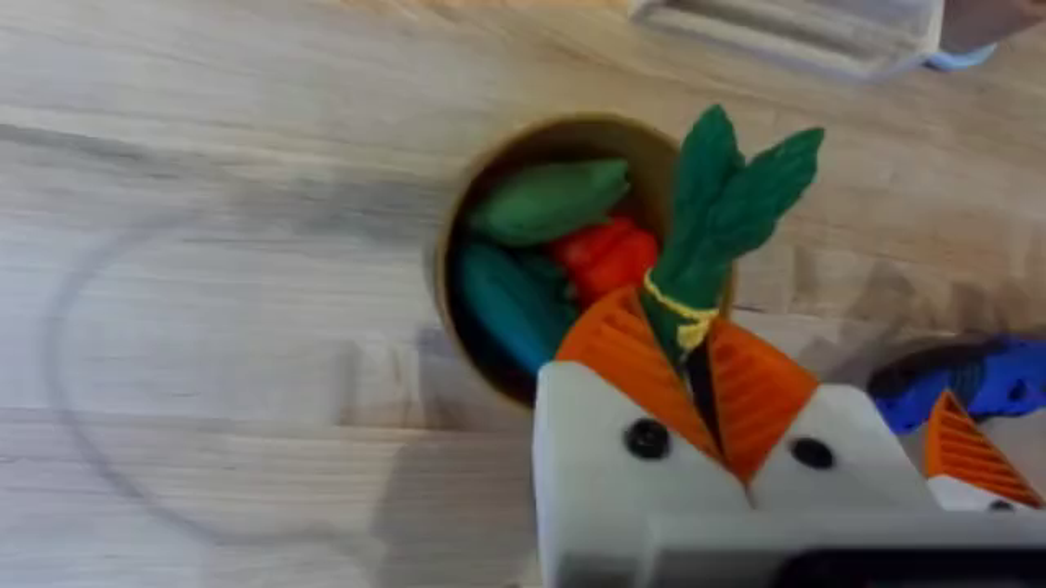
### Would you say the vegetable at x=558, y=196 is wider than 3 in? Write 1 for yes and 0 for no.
0

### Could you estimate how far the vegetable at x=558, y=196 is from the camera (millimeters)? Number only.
272

